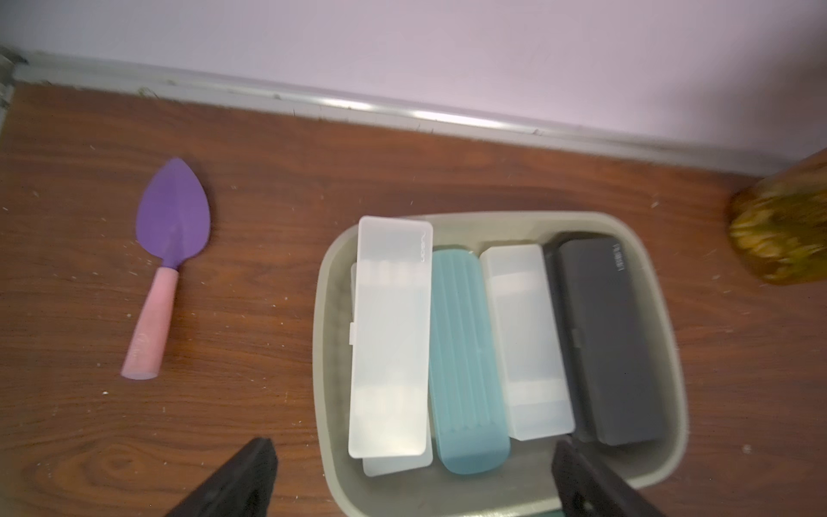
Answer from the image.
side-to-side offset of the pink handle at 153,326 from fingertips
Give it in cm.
My estimate is 24.8 cm to the left.

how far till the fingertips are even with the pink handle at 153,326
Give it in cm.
That'd be 16.3 cm.

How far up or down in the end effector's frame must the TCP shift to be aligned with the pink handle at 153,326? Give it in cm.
Move 7.8 cm down.

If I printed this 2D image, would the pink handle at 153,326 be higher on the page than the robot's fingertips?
Yes.

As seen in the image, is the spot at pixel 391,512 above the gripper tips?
No.

